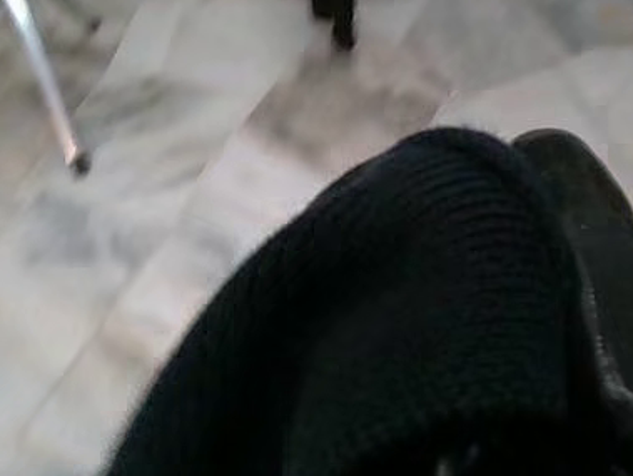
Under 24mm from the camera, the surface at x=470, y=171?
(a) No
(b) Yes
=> a
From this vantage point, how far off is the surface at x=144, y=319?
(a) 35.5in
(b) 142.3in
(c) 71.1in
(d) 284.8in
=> a
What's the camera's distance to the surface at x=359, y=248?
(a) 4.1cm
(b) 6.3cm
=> b
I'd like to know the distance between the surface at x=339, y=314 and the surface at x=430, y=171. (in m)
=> 0.016m.
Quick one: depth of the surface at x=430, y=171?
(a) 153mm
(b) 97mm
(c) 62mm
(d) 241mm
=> c
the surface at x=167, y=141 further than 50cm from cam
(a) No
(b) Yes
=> b
